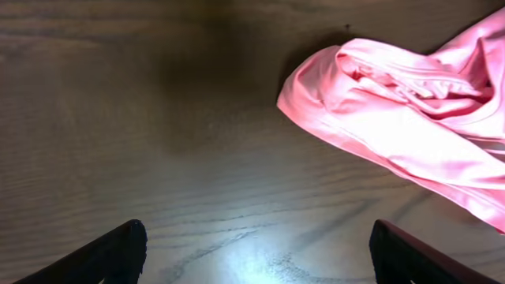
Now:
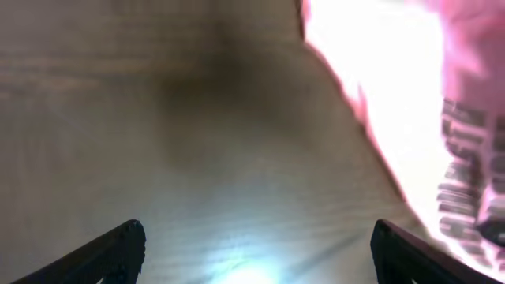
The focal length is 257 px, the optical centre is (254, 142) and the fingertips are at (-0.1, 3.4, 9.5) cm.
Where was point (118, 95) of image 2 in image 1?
[118, 61]
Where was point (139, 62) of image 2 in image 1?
[138, 24]
